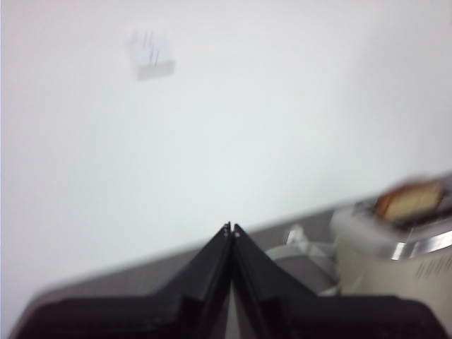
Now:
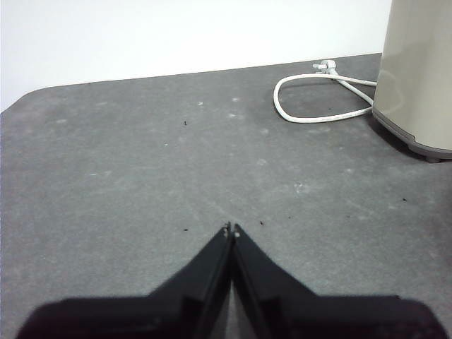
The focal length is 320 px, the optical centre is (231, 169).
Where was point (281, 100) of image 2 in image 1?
hidden
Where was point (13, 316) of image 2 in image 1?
out of view
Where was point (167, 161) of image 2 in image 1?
out of view
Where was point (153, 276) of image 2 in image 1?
out of view
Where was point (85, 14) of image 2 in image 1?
[82, 229]
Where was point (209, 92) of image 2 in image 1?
hidden
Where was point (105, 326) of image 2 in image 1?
on the gripper
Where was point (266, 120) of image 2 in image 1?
hidden
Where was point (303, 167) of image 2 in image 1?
out of view
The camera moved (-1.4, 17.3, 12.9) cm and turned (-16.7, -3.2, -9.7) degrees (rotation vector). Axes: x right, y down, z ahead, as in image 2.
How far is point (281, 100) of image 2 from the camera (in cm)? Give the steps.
Match in image 1: hidden, so can't triangulate
Estimated depth ~ 57.2 cm
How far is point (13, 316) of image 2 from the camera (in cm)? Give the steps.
Match in image 1: out of view, so can't triangulate
Estimated depth ~ 24.6 cm
